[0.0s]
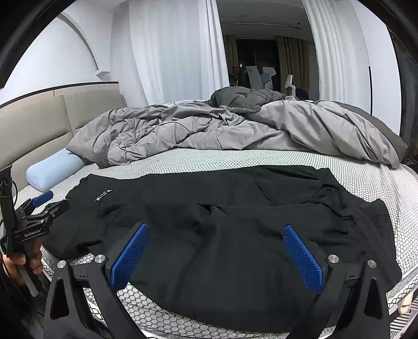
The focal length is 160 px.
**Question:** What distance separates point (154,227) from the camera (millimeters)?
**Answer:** 230 millimeters

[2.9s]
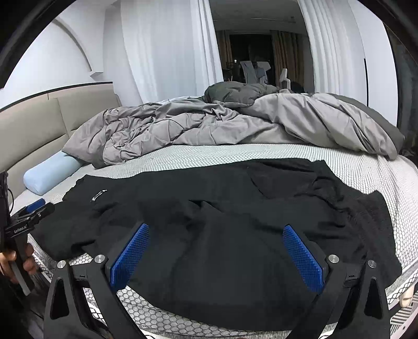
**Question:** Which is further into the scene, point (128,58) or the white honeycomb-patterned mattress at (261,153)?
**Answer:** point (128,58)

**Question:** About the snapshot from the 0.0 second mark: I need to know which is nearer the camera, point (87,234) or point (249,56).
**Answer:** point (87,234)

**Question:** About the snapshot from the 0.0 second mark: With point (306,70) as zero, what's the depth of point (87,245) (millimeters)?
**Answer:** -2390 millimeters

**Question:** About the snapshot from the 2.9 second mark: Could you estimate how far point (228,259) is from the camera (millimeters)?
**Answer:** 145 millimeters

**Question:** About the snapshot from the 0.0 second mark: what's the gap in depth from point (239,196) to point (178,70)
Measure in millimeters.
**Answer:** 1036 millimeters

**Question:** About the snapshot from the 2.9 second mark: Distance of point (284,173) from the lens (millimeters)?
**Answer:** 326 millimeters

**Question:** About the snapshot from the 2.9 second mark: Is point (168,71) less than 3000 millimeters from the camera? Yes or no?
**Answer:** yes

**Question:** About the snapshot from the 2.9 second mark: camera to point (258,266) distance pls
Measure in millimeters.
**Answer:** 134 millimeters

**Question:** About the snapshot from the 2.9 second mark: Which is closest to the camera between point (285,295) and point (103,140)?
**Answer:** point (285,295)

